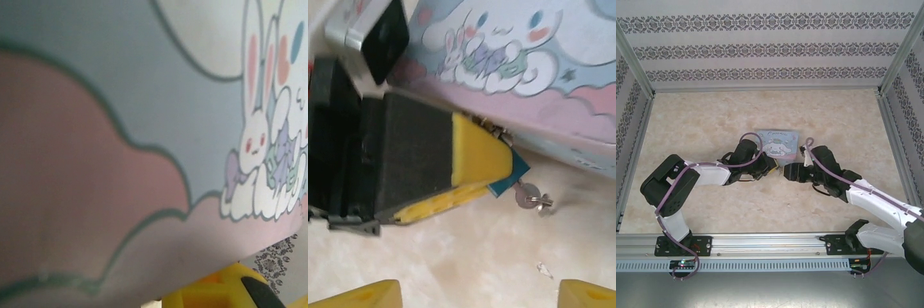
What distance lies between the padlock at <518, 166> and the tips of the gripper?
0.087 metres
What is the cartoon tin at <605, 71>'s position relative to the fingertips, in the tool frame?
right by 0.046 metres, up by 0.058 metres, forward by 0.050 metres
